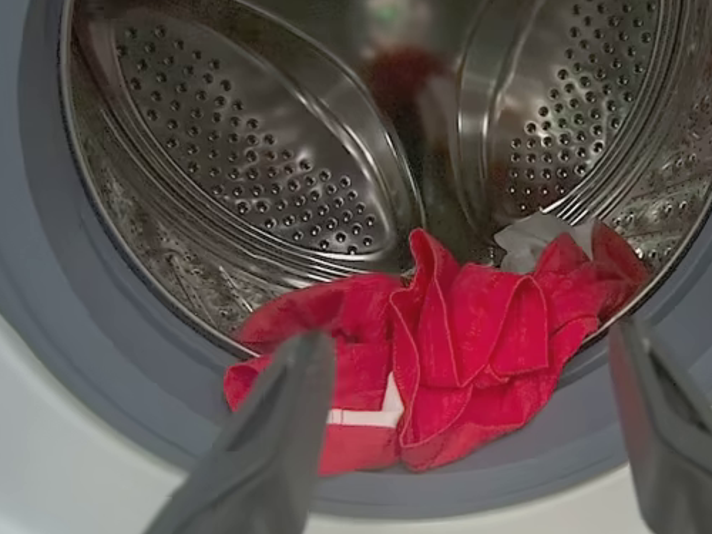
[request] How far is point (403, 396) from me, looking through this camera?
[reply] about 32.1 cm
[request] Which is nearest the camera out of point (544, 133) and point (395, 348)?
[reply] point (395, 348)
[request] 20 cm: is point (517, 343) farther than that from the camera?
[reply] yes
